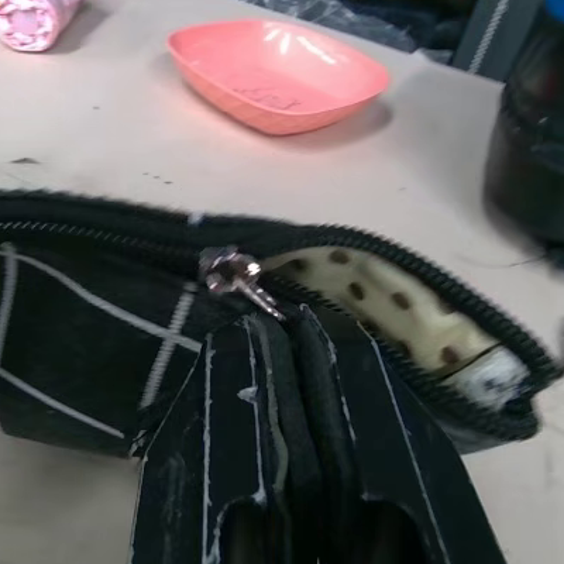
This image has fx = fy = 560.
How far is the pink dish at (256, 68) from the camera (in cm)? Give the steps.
Physical size ~ 14.0 cm
Edges: (172, 34), (358, 109)
Apparent size = sqrt((358 - 172)**2 + (109 - 34)**2) = 201 px
Distance from the camera = focal length * physical size / apparent size = 560 * 14.0 / 201 = 39.0 cm
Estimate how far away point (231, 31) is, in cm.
41.7
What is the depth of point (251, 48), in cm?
41.7
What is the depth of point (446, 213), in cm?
32.9
